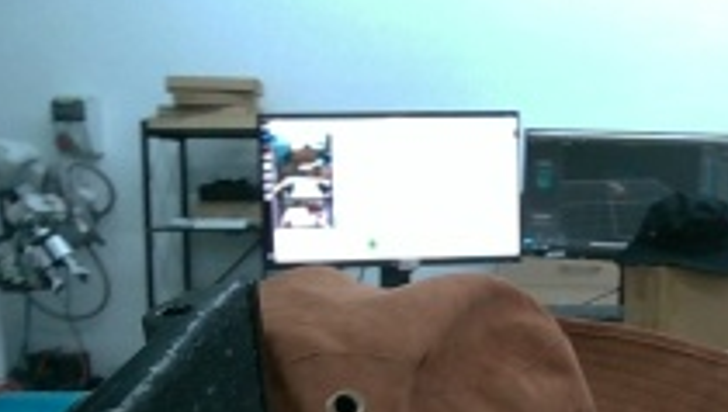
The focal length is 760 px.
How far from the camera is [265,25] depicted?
326.6cm

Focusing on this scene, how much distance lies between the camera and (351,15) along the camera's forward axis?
125.12 inches

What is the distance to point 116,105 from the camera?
3.422 metres

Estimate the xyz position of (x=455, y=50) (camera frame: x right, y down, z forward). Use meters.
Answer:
(0.378, -0.619, 3.074)

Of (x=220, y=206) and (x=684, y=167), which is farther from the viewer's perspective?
(x=220, y=206)

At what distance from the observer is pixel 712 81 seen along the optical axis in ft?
9.282

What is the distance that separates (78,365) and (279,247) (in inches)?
72.86

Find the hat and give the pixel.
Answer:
(459, 392)

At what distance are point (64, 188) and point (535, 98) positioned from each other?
2.011 m

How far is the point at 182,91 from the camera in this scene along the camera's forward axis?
329.5 cm

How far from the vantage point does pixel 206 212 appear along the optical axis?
11.373 feet

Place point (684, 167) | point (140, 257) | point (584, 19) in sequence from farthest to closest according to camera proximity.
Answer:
point (140, 257)
point (584, 19)
point (684, 167)

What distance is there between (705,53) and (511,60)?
0.761 meters

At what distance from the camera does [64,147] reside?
3.466 metres

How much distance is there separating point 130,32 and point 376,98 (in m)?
1.062

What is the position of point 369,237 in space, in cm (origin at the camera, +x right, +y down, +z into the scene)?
(1.9, 7.8, 186.1)

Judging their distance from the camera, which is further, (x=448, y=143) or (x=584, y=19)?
(x=584, y=19)

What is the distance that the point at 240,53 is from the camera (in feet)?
10.801
